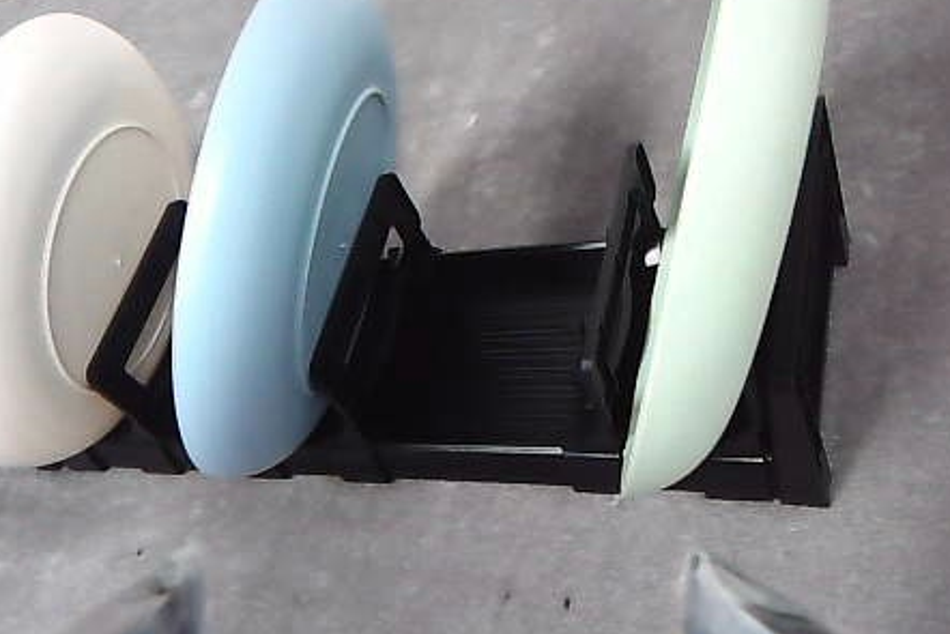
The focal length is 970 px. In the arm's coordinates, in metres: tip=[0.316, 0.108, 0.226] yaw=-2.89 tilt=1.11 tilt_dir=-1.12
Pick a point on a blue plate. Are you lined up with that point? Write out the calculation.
Blue plate: at (297, 145)
Where the gripper would land if it went straight down: below the picture
Error right in the picture ≈ -0.065 m
Error up in the picture ≈ 0.183 m
Picture right, in the arm's axes = (cos(yaw), sin(yaw)) = (cos(-2.89), sin(-2.89)) = (-0.969, -0.249)
Picture up, in the arm's axes = (-sin(yaw), cos(yaw)) = (0.249, -0.969)
Move = error right × picture right + error up × picture up = -0.065 × (-0.969, -0.249) + 0.183 × (0.249, -0.969) = (0.109, -0.161) m
Goal = tip + move = (0.316, 0.108) + (0.109, -0.161) = (0.425, -0.053) m
Length of the move = √(0.109² + (-0.161)²) = 0.194 m
Lined up (within 0.02 m)? 0.194 ≥ 0.02, so no
